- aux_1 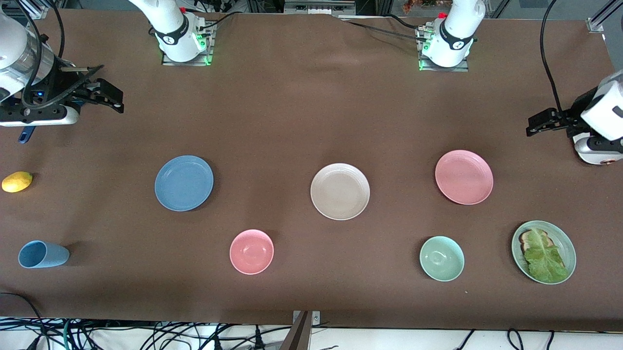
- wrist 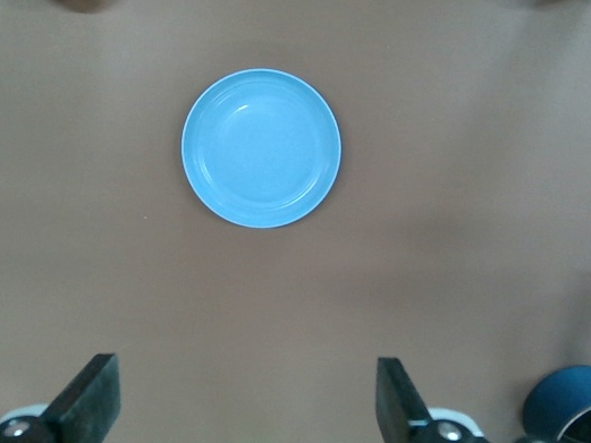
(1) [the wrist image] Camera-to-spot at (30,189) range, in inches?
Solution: The spot at (30,189) sits about 22.4 inches away.
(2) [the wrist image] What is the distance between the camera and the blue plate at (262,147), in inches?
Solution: About 22.0 inches from the camera.
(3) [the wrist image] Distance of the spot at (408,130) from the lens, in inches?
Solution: It's roughly 22.3 inches from the lens.
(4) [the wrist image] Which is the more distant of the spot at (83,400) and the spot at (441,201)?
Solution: The spot at (441,201) lies farther out.
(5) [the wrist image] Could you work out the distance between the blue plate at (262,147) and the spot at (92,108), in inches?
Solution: That's roughly 8.8 inches.
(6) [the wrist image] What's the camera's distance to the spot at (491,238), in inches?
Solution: The spot at (491,238) sits about 23.8 inches away.
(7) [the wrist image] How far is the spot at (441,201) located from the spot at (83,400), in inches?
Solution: That's roughly 21.2 inches.
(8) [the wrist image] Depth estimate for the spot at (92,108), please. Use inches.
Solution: The spot at (92,108) sits about 21.5 inches away.
